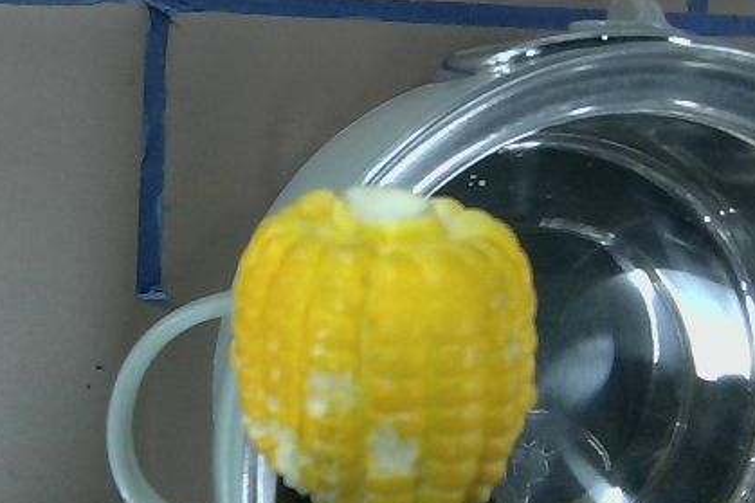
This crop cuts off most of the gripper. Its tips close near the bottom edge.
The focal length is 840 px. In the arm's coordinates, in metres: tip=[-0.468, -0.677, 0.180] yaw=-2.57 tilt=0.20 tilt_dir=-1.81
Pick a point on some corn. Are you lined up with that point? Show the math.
Corn: at (384, 350)
Where the gripper would land: (376, 501)
Offset right in the image ≈ -0.005 m
Offset up in the image ≈ 0.034 m
Image right, in the arm's axes = (cos(yaw), sin(yaw)) = (cos(-2.57), sin(-2.57)) = (-0.841, -0.541)
Image up, in the arm's axes = (-sin(yaw), cos(yaw)) = (0.541, -0.841)
Move = offset right * image right + offset up * image up = -0.005 * (-0.841, -0.541) + 0.034 * (0.541, -0.841) = (0.023, -0.026) m
New position = tip + move = (-0.468, -0.677) + (0.023, -0.026) = (-0.445, -0.703) m
Length of the move = sqrt(0.023^2 + (-0.026)^2) = 0.035 m
Lined up (within 0.02 m)? 0.035 >= 0.02, so no
